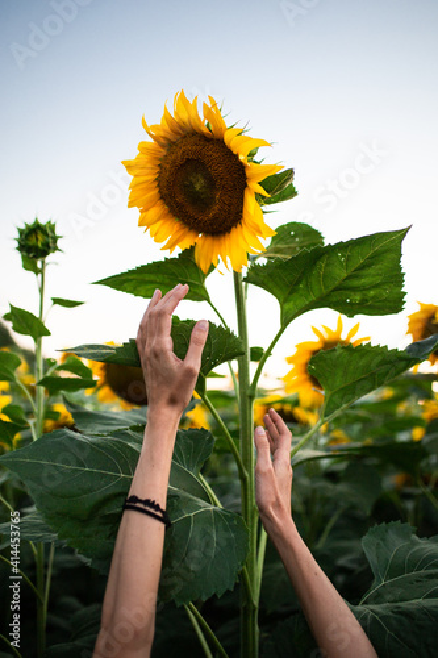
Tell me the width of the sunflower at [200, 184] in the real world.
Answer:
212 millimeters
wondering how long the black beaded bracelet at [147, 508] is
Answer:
53 millimeters
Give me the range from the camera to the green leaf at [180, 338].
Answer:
858 millimeters
